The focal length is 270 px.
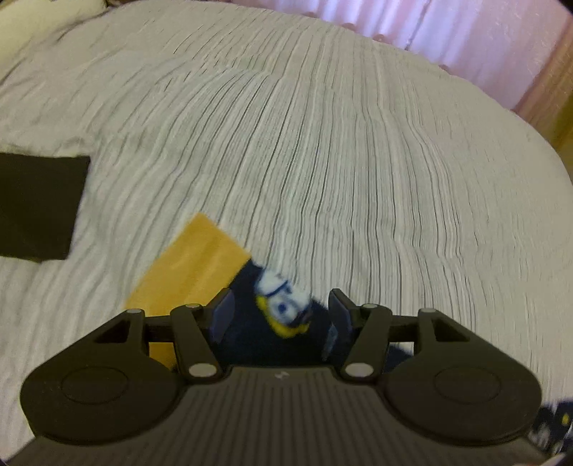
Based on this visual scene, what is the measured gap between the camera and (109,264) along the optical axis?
163 mm

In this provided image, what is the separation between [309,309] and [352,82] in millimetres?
338

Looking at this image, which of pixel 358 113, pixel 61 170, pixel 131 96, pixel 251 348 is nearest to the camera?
pixel 251 348

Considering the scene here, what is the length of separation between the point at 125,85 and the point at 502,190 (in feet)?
1.837

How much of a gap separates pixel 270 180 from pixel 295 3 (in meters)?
0.727

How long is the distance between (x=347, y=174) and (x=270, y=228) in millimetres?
98

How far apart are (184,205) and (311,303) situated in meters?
0.121

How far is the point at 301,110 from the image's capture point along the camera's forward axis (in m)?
0.282

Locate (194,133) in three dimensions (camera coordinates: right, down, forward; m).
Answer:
(-0.086, -0.093, 0.236)

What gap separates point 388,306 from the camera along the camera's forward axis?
187mm

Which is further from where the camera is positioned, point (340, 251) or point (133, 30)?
point (133, 30)

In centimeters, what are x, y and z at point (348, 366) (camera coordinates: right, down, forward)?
(1.7, 3.6, 6.1)

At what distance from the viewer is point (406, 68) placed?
0.448 metres

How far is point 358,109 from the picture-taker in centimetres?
31.0

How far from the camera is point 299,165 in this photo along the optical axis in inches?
9.39

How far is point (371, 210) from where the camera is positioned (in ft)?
0.751

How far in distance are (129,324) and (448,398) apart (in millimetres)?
100

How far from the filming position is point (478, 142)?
0.355m

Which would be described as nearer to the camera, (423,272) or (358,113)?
(423,272)

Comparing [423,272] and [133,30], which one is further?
[133,30]

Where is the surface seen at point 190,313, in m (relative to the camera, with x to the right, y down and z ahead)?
(-0.035, 0.032, 0.093)

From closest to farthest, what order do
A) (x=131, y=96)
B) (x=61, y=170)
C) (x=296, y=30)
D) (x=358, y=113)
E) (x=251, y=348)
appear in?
(x=251, y=348)
(x=61, y=170)
(x=131, y=96)
(x=358, y=113)
(x=296, y=30)

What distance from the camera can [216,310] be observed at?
10.0 centimetres
